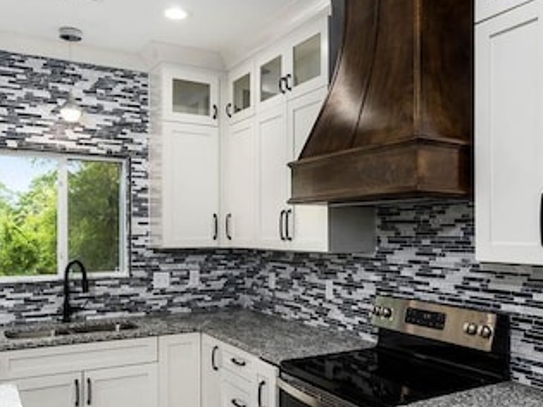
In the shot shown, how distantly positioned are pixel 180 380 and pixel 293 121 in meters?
1.71

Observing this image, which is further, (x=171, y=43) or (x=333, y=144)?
(x=171, y=43)

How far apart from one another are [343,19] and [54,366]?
2.34 metres

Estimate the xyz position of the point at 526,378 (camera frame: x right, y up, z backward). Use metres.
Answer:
(0.98, -0.67, -2.06)

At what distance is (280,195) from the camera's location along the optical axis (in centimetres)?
318

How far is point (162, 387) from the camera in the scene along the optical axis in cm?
334

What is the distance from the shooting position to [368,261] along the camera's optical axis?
116 inches

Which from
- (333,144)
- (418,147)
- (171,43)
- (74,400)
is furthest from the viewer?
(171,43)

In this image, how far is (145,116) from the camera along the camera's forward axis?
13.1 ft

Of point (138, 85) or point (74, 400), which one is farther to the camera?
point (138, 85)

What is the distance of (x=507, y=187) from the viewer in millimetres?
1887

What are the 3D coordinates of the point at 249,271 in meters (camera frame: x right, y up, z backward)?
(-0.17, -0.52, -4.18)

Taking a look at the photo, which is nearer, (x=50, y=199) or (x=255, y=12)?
(x=255, y=12)

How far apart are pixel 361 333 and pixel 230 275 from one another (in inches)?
57.7

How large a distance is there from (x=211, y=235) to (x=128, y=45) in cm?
134

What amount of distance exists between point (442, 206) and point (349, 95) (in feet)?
2.13

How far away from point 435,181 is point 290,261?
1.83m

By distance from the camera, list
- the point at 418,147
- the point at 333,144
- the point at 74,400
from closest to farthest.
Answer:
the point at 418,147 < the point at 333,144 < the point at 74,400

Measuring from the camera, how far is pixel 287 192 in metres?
3.12

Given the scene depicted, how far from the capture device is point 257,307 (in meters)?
4.05

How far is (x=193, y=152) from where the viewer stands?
3812mm

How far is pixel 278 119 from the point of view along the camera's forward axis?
320cm

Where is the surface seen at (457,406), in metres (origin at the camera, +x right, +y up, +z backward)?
(0.63, -0.68, -1.81)
